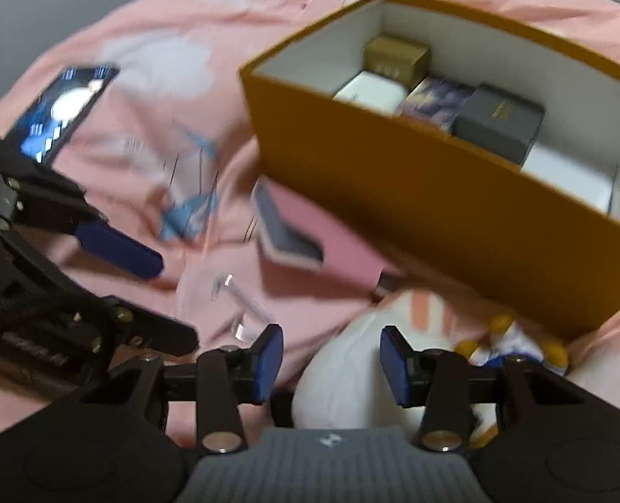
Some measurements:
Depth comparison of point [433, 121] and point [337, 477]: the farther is point [433, 121].
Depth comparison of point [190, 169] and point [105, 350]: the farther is point [190, 169].
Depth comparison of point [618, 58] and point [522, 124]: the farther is point [618, 58].
